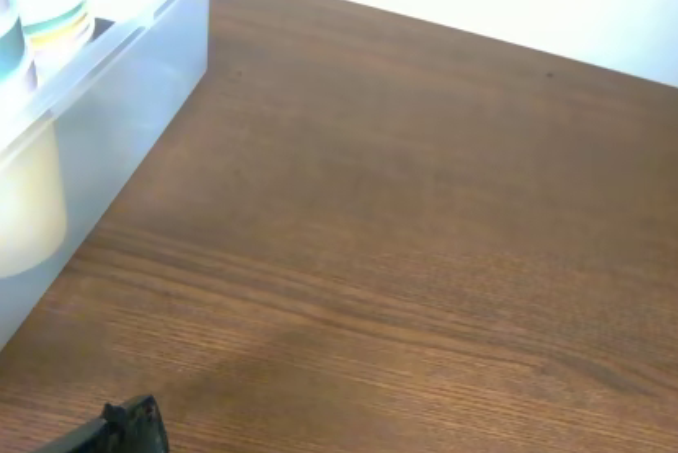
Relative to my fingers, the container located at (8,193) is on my left.
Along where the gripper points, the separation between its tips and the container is 11.1 centimetres.
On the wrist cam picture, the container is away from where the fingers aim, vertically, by 0.2 centimetres up.
